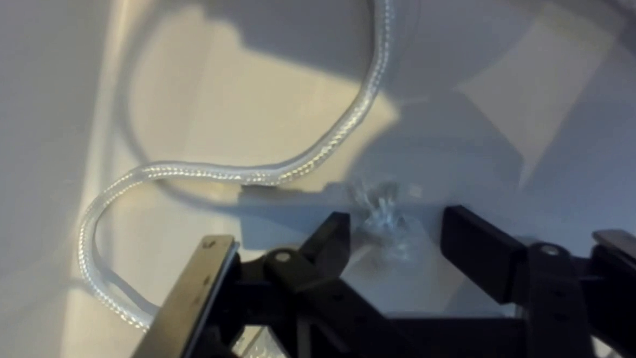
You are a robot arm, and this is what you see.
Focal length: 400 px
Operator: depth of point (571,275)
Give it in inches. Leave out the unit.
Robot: 3.9
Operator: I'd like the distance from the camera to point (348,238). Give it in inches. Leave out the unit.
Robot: 6.3
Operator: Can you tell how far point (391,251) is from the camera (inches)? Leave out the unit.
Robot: 6.6
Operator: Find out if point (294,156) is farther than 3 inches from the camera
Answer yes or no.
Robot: yes
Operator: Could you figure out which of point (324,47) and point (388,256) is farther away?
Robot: point (388,256)
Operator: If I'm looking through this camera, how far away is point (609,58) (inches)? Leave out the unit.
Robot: 5.6
